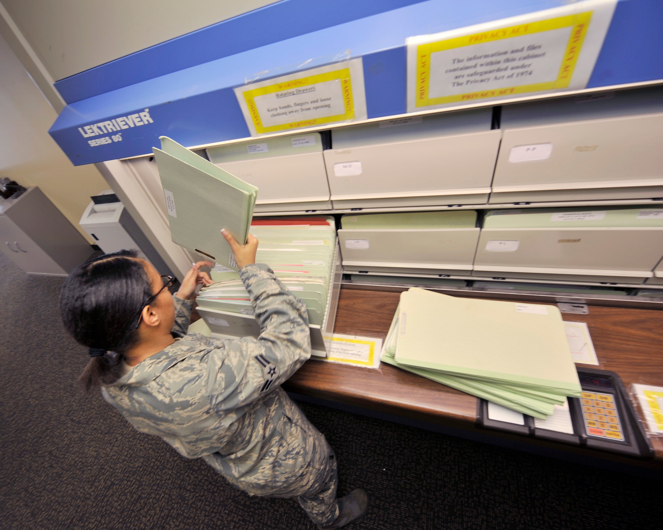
Measured along its longest side, the beige file bin at (413, 161) is about 31.4 centimeters.
The true length of the manila file folder at (203, 202), not its pixel size, is 27.1 centimeters.
Seen from the camera, the beige file bin at (413, 161) lies at a depth of 63.8 centimeters.
The estimated distance from the white paper document at (355, 350) to the beige file bin at (413, 161) is 42.8 centimeters.
